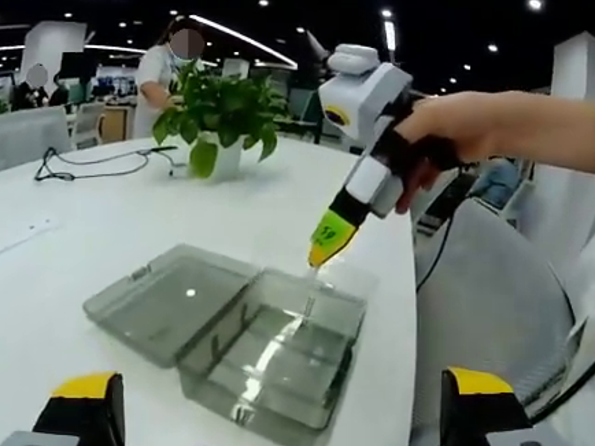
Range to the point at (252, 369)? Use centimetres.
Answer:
around 23.3 centimetres
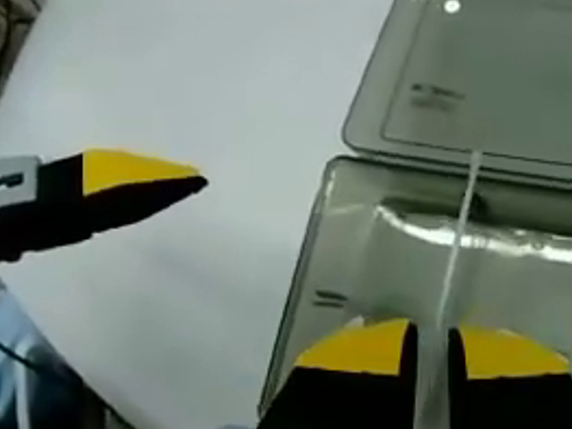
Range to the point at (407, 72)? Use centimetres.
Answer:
around 19.1 centimetres
